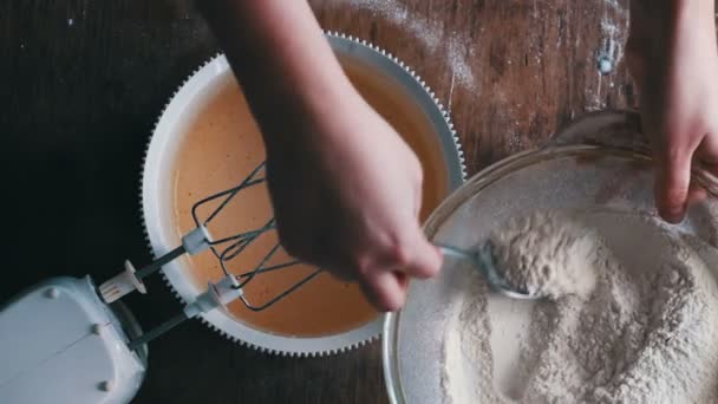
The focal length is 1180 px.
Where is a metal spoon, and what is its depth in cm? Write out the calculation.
Location: (488, 269)
Endpoints: (436, 243), (535, 299)
Apparent size = √((535 - 436)² + (299 - 243)²) = 114 px
Real size ≈ 7.6 cm
Distance = focal length × real size / apparent size = 1180 × 7.6 / 114 = 78.7 cm
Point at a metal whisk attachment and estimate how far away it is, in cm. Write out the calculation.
Location: (223, 256)
Endpoints: (105, 301), (275, 228)
Apparent size = √((275 - 105)² + (301 - 228)²) = 185 px
Real size ≈ 13.9 cm
Distance = focal length × real size / apparent size = 1180 × 13.9 / 185 = 88.7 cm
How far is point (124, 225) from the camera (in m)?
0.912
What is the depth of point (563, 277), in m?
0.777
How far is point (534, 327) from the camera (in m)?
0.790
